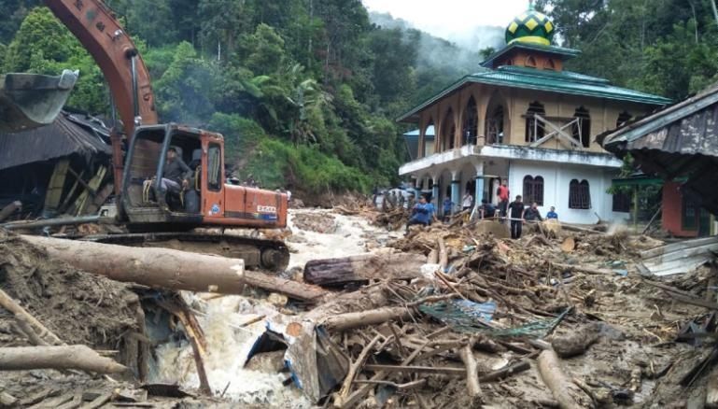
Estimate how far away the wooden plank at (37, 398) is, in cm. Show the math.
Edges: (20, 405), (59, 389)
Actual size ≈ 31.0 cm
Size in the image = √((59 − 20)² + (405 − 389)²) = 42 px
Focal length ≈ 580 px
Distance = focal length × actual size ÷ size in the image = 580 × 31.0 ÷ 42 = 428.1 cm
